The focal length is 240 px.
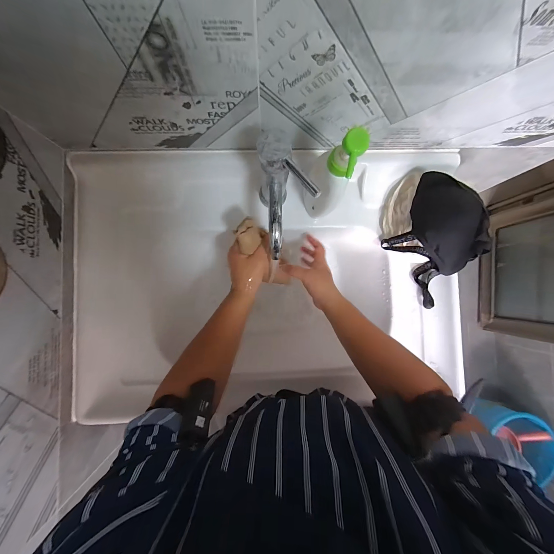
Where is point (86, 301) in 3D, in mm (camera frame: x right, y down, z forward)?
(-344, 44, 434)

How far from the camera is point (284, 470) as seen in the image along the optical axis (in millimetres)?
358

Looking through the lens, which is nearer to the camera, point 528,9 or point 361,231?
point 528,9

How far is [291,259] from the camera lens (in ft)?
1.852

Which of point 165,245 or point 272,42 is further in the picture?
point 165,245

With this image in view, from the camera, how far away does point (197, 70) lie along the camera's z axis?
27.5 centimetres

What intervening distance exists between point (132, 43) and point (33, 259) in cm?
32.2

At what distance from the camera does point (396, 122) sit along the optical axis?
1.220 ft

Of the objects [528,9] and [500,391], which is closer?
[528,9]

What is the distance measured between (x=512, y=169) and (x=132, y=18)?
74.8 cm

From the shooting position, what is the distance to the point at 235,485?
32.4 centimetres

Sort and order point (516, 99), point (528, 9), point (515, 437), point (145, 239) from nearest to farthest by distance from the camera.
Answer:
point (528, 9) → point (516, 99) → point (145, 239) → point (515, 437)

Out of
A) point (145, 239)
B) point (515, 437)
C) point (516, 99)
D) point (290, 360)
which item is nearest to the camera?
point (516, 99)

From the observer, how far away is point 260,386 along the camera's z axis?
1.814 feet

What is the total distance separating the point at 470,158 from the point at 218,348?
607 millimetres

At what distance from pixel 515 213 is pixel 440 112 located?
1215 mm

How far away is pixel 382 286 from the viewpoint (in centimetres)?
50.7

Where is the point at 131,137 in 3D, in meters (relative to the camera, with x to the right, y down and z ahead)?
(-0.233, -0.224, 0.386)

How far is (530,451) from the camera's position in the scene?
1.093 meters

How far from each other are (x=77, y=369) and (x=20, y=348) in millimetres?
113

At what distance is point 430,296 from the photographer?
478mm

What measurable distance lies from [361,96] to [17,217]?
497 millimetres

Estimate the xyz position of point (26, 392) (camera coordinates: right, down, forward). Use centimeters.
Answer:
(-35.7, 16.4, 34.3)
